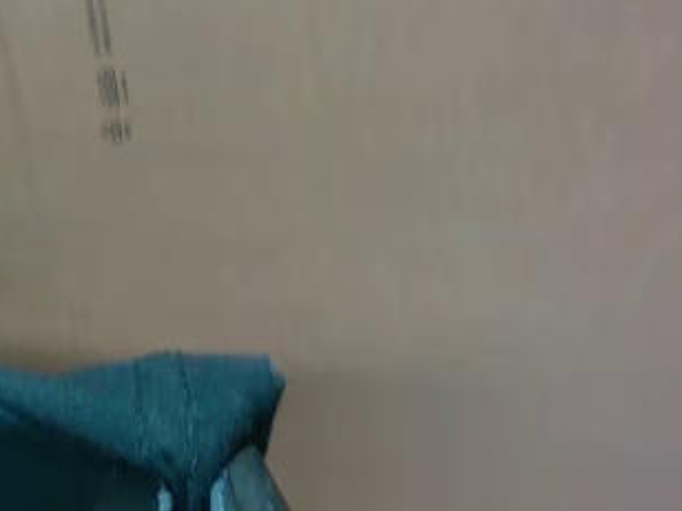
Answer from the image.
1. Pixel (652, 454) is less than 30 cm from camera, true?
no
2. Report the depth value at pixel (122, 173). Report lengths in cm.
approx. 36.1 cm
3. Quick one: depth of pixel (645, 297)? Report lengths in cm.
approx. 43.6 cm
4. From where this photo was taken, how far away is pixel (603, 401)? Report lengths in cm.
approx. 48.6 cm
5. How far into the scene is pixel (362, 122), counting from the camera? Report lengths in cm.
approx. 35.7 cm
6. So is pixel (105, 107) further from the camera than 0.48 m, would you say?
no
